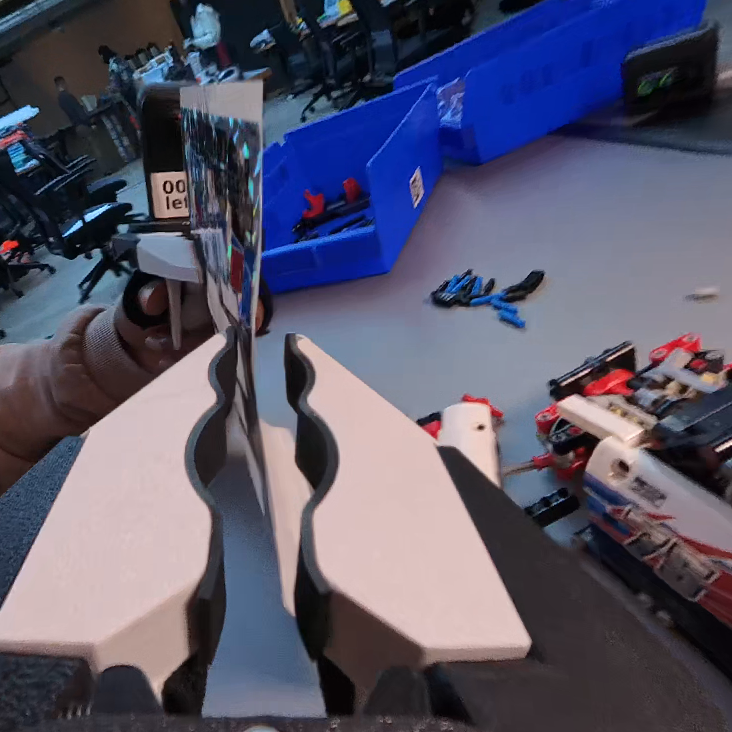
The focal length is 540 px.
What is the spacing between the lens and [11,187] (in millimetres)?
3400

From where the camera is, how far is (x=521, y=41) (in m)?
0.82

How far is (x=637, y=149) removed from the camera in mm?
569

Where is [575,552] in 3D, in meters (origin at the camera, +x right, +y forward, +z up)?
(0.084, 0.244, -0.079)

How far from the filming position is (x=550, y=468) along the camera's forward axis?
0.28 meters

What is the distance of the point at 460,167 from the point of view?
0.70m

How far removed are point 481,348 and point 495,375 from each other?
3.3 cm

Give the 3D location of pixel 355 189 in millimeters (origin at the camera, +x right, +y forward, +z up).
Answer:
(-22, 724, 232)

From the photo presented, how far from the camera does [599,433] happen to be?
0.787ft

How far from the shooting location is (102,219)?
2907mm

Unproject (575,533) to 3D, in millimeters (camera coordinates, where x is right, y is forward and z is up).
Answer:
(84, 244, -71)

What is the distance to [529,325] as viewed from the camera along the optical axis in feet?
1.27

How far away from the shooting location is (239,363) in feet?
0.47
